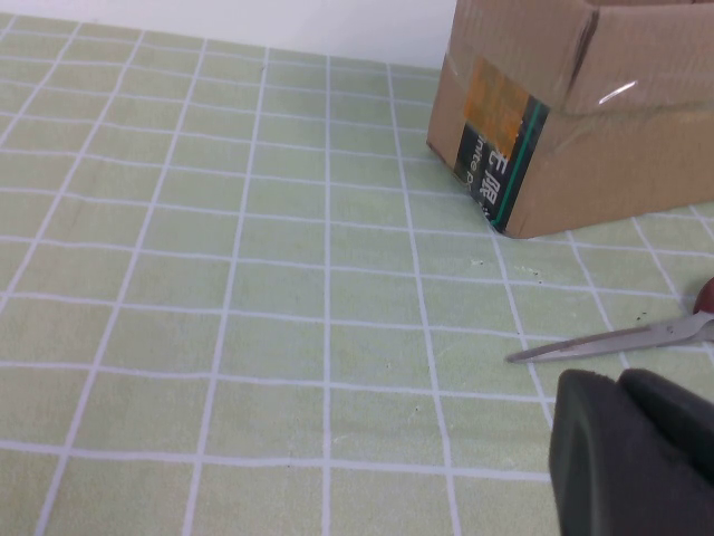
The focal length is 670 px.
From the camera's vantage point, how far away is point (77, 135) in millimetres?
413

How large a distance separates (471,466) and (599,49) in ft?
0.65

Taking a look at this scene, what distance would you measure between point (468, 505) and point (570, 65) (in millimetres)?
205

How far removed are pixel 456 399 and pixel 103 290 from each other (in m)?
0.17

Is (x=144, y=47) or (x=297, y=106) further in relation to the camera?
(x=144, y=47)

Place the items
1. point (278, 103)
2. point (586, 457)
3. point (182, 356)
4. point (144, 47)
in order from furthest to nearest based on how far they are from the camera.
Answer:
1. point (144, 47)
2. point (278, 103)
3. point (182, 356)
4. point (586, 457)

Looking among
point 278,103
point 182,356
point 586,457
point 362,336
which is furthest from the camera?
point 278,103

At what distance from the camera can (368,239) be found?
372mm

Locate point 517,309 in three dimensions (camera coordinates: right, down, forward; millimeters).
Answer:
(84, 17, 343)

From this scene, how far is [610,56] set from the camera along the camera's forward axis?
0.32 m

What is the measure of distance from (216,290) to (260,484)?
0.353 feet

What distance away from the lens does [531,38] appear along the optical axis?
335mm

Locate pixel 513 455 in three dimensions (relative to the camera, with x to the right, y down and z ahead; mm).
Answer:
(66, 72, 275)

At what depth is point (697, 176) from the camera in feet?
1.39

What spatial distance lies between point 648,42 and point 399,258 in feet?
0.52

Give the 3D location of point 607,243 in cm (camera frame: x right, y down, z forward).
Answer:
(14.9, -1.9, 39.7)

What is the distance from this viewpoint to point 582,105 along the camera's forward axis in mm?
334

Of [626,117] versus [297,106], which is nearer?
[626,117]

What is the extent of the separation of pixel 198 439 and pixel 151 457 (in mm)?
18

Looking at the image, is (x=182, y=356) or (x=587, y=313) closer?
(x=182, y=356)

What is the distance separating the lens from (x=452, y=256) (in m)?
0.37

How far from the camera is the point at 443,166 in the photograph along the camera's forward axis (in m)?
0.44

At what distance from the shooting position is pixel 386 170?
1.408 ft
